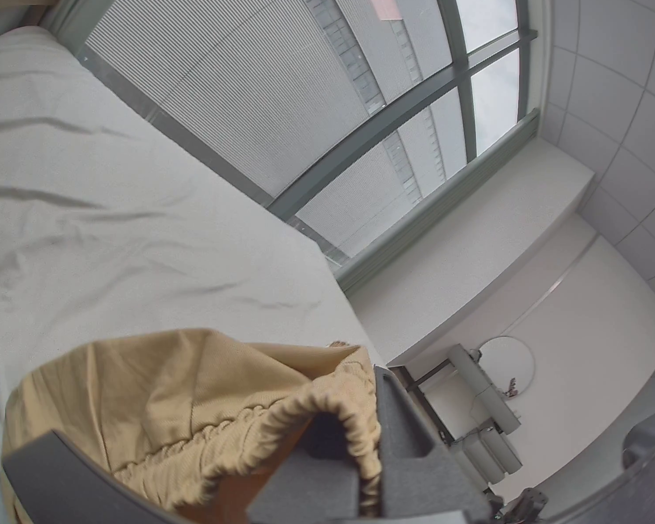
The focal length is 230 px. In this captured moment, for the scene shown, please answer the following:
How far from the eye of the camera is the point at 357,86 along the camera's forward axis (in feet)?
3.500

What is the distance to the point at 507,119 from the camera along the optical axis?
154.2 cm

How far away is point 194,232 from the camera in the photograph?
1.990 ft

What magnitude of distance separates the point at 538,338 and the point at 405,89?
103.40 inches

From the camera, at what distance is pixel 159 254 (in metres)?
0.451

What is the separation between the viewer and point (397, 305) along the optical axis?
190.3cm

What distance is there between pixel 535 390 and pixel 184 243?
9.711 feet

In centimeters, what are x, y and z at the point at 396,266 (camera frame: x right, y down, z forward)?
(62.6, 4.2, 202.0)

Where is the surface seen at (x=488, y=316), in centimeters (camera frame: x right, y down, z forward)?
(172.0, 61.0, 205.1)

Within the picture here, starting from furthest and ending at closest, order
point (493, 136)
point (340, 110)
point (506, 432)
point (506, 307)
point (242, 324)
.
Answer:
point (506, 307) → point (493, 136) → point (506, 432) → point (340, 110) → point (242, 324)

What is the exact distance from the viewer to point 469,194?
1845 millimetres

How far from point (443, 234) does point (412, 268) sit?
1.391 feet

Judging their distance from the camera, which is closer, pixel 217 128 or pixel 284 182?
pixel 217 128

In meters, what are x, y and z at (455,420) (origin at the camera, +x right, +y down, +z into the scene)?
(1.301, 1.733, 1.902)

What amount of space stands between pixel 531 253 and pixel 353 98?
2.156 m

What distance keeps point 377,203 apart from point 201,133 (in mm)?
1256

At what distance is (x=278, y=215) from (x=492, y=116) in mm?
2025

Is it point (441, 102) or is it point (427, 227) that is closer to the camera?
point (441, 102)

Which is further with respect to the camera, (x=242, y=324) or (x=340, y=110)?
(x=340, y=110)

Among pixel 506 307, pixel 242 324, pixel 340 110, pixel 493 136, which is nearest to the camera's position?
pixel 242 324

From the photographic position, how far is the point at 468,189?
1.795 metres

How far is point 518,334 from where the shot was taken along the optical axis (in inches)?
72.02

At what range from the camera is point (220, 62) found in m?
0.752
